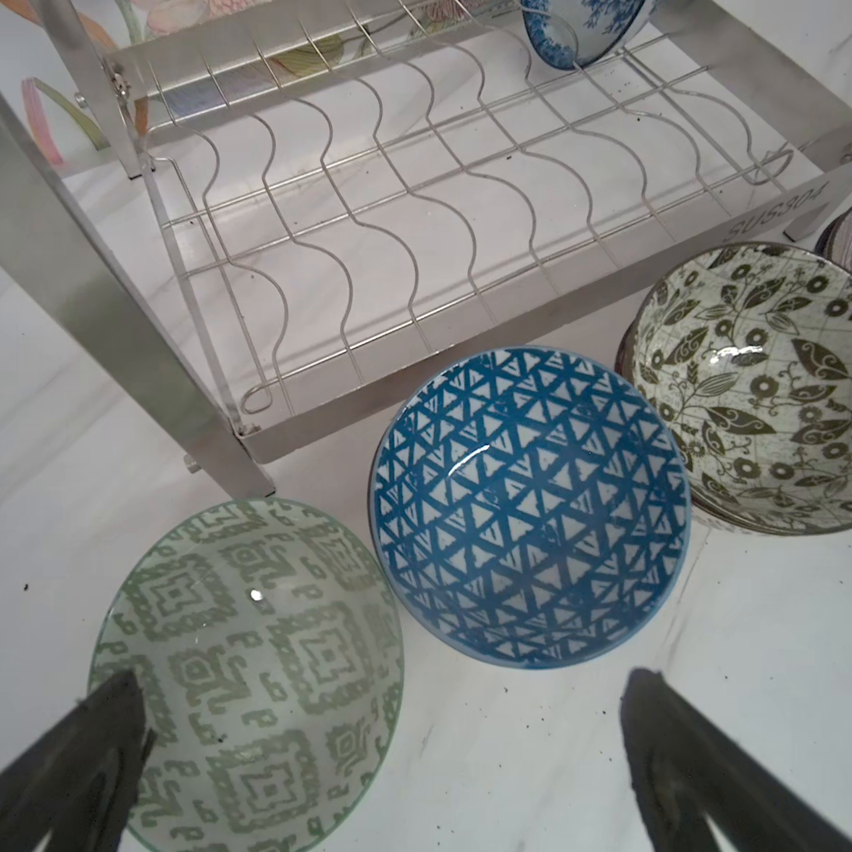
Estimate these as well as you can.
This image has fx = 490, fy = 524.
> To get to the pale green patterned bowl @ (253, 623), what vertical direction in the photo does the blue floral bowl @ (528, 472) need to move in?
down
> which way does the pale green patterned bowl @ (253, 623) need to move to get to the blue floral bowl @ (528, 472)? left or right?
right
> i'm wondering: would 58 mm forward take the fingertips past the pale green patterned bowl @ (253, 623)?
no
